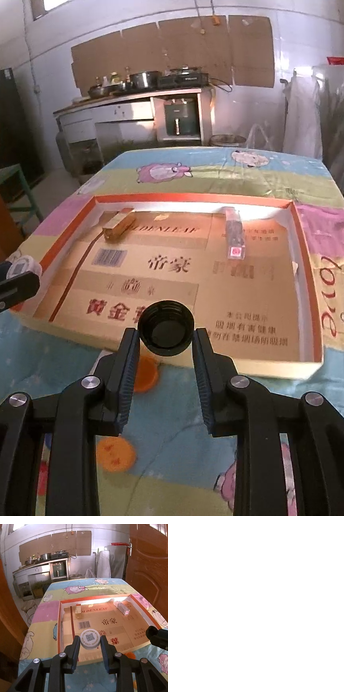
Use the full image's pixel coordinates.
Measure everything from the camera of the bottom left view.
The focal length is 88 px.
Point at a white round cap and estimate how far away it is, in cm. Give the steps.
Position in the image: (90, 639)
Endpoints: (90, 628), (90, 649)
Span in the image = 649 - 628 = 21 px
Real span ≈ 3.0 cm
Distance from the camera = focal length * real span / span in the image = 88 * 3.0 / 21 = 12.6 cm
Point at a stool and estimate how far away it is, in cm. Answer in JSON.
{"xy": [28, 605], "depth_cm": 101.2}
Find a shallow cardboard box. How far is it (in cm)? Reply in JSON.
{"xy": [141, 607], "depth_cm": 29.6}
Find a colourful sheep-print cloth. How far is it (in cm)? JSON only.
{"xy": [77, 589], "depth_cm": 44.8}
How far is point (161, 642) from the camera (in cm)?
10.2
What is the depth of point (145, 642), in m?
0.177
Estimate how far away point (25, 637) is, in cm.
21.5
